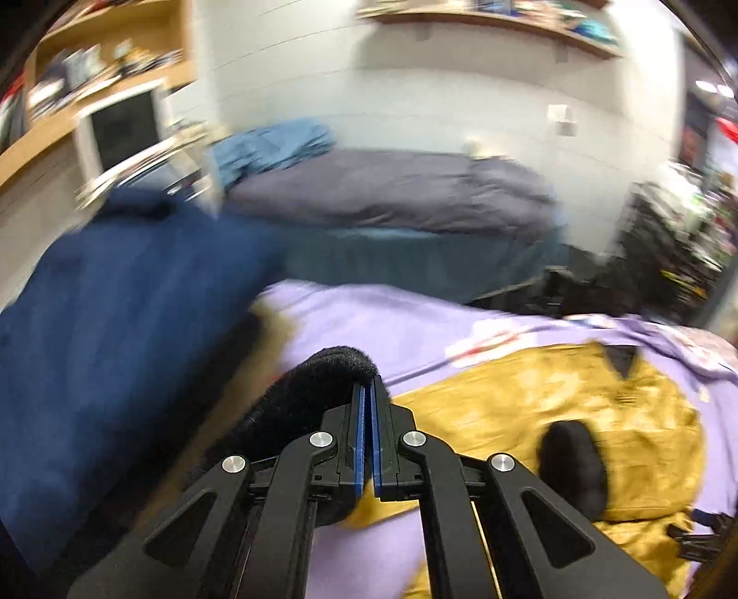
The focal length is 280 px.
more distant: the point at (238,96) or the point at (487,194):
The point at (238,96).
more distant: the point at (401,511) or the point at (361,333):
The point at (361,333).
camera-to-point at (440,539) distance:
4.5 cm.
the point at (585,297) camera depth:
112.9 cm.
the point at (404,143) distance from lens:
136.0 cm.
